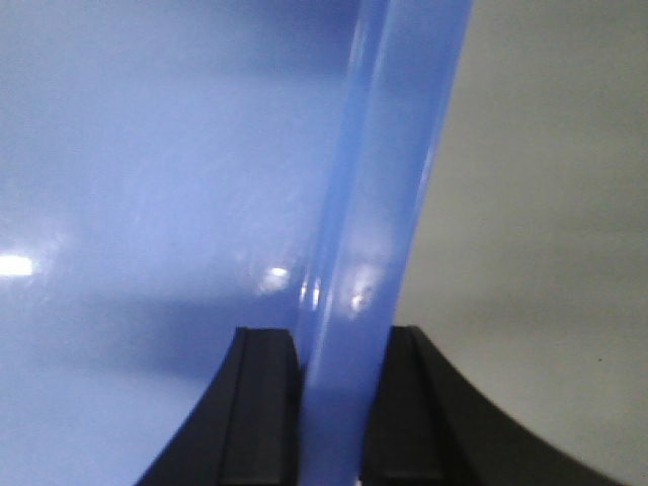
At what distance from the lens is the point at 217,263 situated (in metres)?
0.152

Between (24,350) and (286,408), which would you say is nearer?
(286,408)

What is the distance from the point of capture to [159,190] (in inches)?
5.93

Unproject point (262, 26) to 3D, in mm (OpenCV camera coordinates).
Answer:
(-17, -57, 144)

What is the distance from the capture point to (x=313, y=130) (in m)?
0.144

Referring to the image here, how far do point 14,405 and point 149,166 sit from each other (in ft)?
0.290

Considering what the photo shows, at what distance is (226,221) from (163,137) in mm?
31

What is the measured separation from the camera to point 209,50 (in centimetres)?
14.5

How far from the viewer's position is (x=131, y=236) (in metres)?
0.152

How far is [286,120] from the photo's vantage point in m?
0.145

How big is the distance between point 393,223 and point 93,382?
0.121 m

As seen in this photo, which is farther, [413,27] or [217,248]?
[217,248]

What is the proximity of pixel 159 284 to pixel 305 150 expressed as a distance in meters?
0.061

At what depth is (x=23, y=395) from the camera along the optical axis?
15.9cm

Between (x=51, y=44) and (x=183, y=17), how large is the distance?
0.039 meters

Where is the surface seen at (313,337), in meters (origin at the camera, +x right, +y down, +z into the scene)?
(-0.002, 0.021, 0.093)

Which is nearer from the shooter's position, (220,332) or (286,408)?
(286,408)

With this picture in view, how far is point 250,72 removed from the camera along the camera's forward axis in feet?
0.473

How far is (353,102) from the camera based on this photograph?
138 mm

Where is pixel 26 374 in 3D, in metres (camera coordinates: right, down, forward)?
(-0.093, 0.046, 0.158)

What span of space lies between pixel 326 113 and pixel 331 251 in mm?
48
